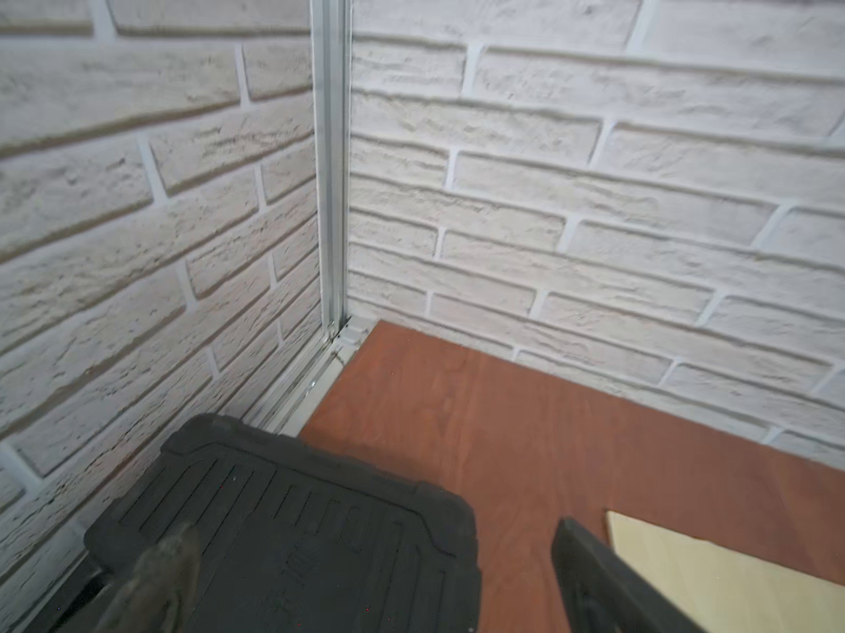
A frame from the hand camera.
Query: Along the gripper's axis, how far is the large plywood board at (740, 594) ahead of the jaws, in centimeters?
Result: 12.0 cm
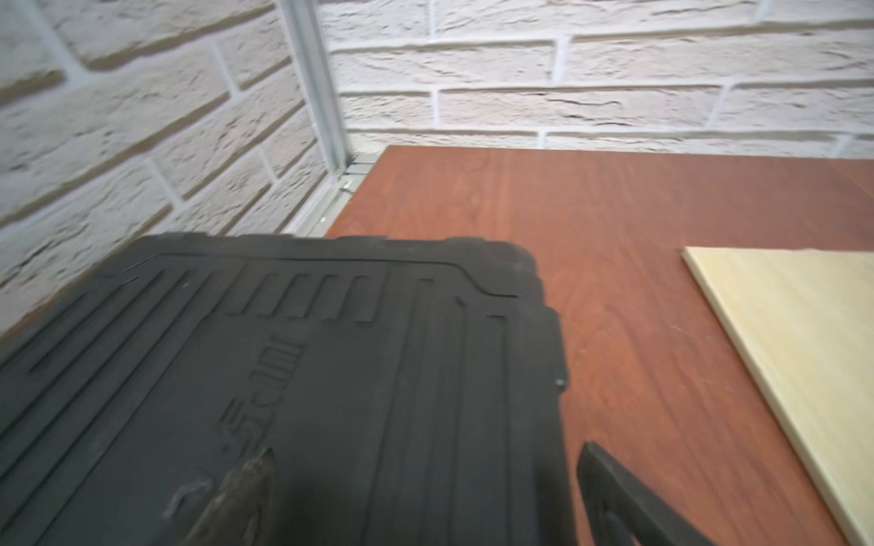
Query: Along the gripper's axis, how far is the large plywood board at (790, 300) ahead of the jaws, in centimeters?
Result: 12.6 cm
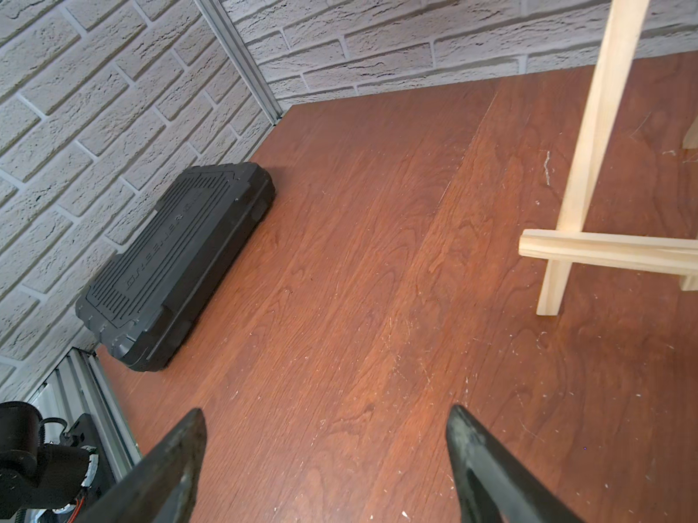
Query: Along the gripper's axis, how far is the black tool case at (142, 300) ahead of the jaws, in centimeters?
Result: 30.3 cm
